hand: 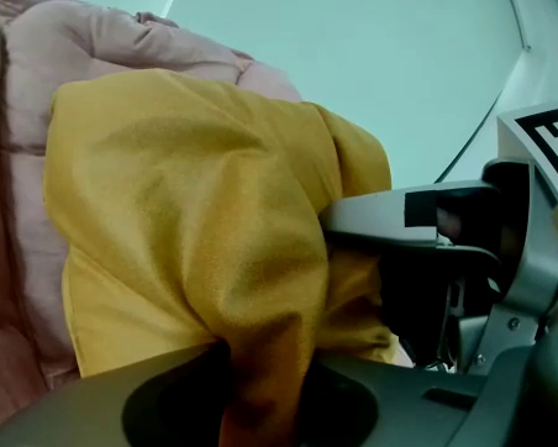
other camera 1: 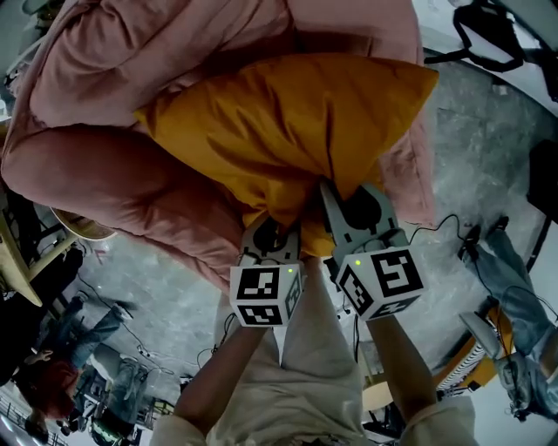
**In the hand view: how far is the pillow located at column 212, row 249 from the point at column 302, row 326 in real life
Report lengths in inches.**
about 2.1 inches

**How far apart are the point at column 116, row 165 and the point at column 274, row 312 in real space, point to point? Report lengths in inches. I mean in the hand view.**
about 4.6 inches

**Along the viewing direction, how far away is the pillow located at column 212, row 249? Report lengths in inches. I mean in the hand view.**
about 3.2 inches

